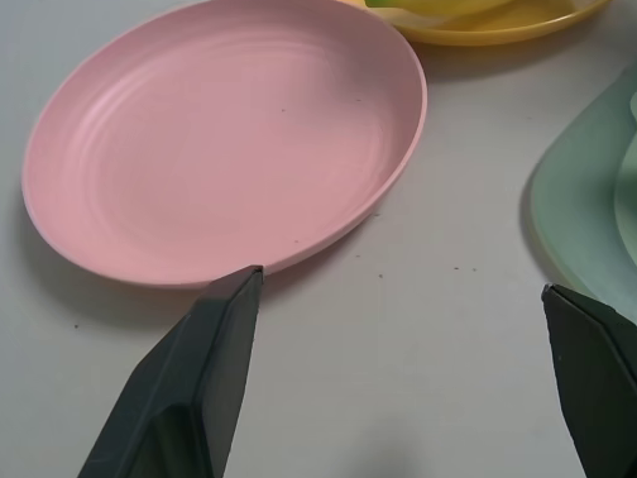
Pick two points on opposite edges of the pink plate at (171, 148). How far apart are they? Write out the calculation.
Physical size ≈ 19.3 cm
Opposite edges: (22, 176), (425, 102)
Size in pixels = √((425 − 22)² + (176 − 102)²) = 410 px
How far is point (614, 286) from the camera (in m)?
0.199
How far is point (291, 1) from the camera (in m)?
0.293
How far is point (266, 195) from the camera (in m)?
0.245
